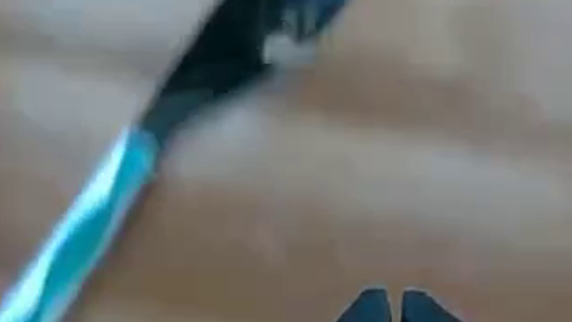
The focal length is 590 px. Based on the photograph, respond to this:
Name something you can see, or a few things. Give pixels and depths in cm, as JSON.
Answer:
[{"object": "knife", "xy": [108, 201], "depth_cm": 11.4}]

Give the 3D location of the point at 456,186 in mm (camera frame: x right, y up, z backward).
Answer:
(33, -5, -110)

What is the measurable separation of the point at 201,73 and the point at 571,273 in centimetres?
8.1

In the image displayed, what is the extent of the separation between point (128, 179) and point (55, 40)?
1.09 inches

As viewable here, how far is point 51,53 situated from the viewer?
0.113m

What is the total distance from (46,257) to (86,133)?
0.082 ft

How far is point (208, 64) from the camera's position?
0.366ft

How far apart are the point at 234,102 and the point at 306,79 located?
0.046 ft

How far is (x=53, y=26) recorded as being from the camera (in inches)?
4.45

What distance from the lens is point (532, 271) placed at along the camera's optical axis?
4.34 inches

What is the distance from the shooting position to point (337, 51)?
110 mm

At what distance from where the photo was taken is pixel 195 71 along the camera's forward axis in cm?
11.2

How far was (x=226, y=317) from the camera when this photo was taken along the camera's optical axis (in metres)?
0.115

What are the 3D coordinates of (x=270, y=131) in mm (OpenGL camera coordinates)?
(-3, 5, -112)

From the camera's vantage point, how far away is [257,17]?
11.0 cm
